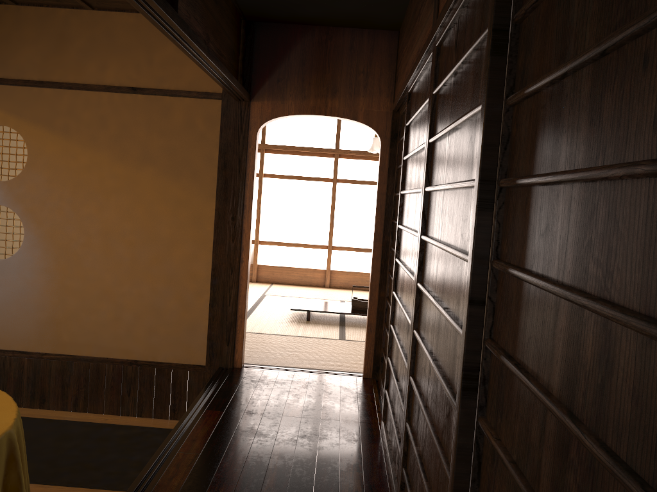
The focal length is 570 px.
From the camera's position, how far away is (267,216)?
1253cm

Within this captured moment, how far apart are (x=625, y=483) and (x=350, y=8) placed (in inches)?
139

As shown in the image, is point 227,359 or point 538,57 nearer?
point 538,57

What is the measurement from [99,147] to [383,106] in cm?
214

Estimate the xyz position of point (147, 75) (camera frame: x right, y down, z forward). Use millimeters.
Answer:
(-1338, -1140, 4214)

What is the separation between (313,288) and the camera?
27.3ft

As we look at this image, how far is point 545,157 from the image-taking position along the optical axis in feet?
3.60

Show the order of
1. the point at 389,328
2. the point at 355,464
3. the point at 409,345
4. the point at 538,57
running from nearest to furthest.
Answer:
1. the point at 538,57
2. the point at 409,345
3. the point at 355,464
4. the point at 389,328

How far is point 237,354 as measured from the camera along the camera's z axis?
430cm

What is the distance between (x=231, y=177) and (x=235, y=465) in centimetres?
214

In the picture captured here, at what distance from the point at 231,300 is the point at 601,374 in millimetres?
3661

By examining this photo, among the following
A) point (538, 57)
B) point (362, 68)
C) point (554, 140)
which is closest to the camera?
point (554, 140)

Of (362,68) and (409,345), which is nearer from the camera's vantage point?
(409,345)

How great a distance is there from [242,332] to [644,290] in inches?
150

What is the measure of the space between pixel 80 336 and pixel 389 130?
2.80 metres

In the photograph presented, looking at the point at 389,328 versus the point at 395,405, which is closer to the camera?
the point at 395,405

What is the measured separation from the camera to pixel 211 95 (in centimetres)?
420

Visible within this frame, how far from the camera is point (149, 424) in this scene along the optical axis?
166 inches

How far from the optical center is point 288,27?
4.17 meters

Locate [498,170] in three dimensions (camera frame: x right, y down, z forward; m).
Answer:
(0.41, -0.14, 1.35)

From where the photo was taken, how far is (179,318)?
14.1 ft

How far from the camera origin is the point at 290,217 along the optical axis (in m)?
12.6

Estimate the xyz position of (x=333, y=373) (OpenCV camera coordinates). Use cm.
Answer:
(4, 110, 434)
